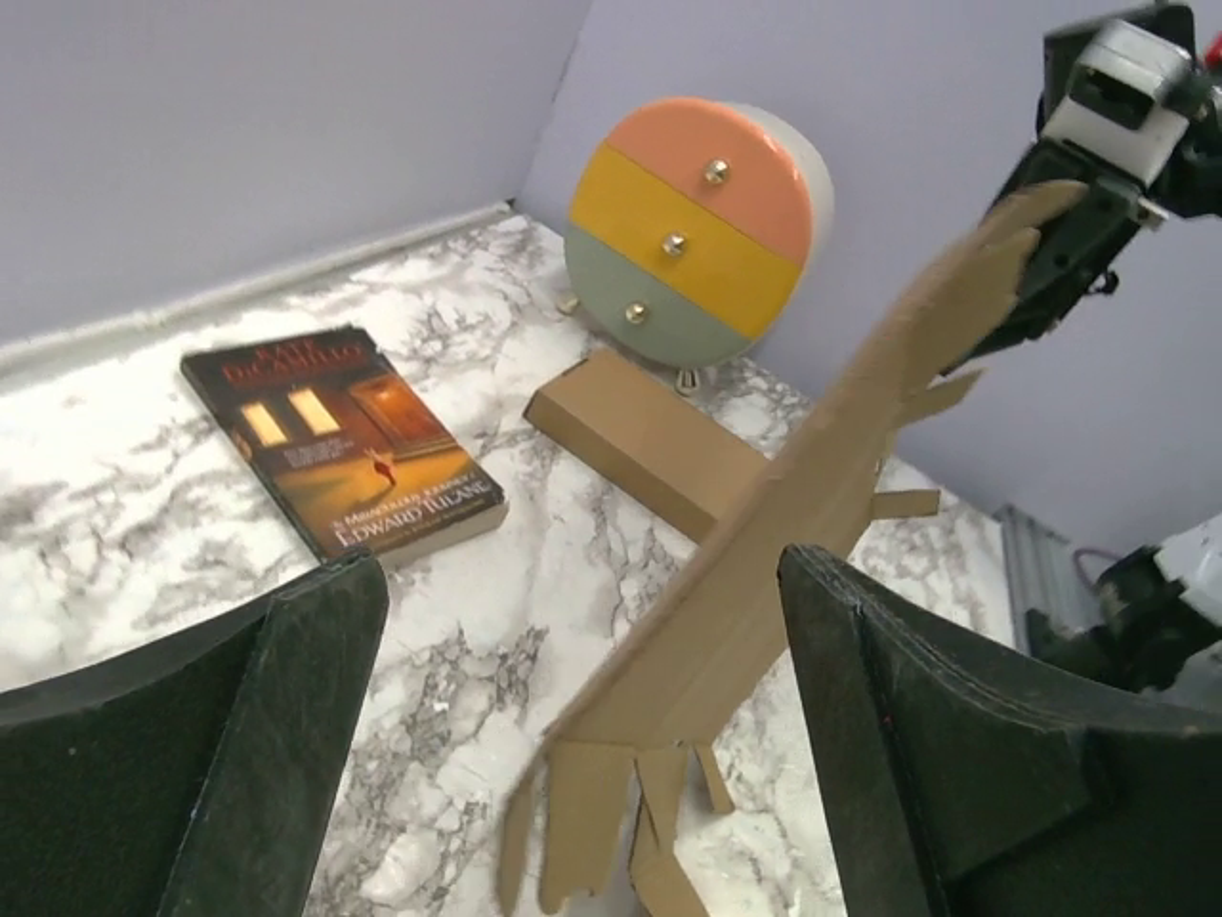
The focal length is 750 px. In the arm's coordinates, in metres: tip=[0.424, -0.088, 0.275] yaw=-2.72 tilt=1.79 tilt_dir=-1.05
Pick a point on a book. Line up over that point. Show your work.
Book: pixel (346, 447)
Spot straight below the gripper: below the image
Offset right in the image ≈ -0.082 m
Offset up in the image ≈ 0.291 m
Image right, in the arm's axes = (cos(yaw), sin(yaw)) = (cos(-2.72), sin(-2.72)) = (-0.912, -0.409)
Image up, in the arm's axes = (-sin(yaw), cos(yaw)) = (0.409, -0.912)
Move = offset right × image right + offset up × image up = -0.082 × (-0.912, -0.409) + 0.291 × (0.409, -0.912) = (0.194, -0.232) m
Goal = tip + move = (0.424, -0.088) + (0.194, -0.232) = (0.618, -0.320) m
Distance to move = √(0.194² + (-0.232)²) = 0.302 m
Lined up before the move (within 0.02 m)? 0.302 ≥ 0.02, so no
